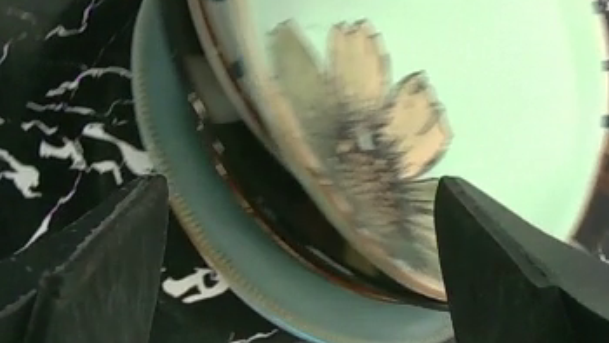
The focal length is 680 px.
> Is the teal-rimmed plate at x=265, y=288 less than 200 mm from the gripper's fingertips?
yes
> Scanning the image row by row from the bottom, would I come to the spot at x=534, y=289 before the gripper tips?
yes
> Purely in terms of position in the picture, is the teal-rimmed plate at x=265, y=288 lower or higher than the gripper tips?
lower
